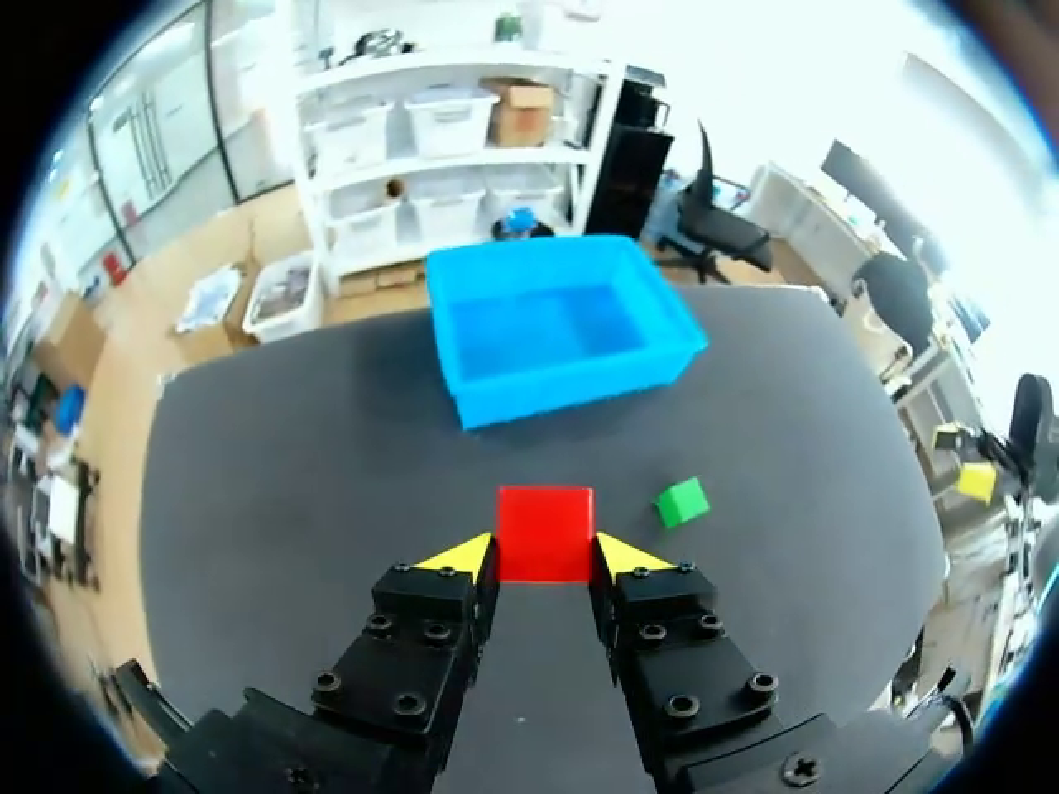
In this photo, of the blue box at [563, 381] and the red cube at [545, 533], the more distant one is the blue box.
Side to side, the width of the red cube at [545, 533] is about 3.2 cm.
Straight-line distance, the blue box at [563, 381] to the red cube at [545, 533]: 17.8 cm.
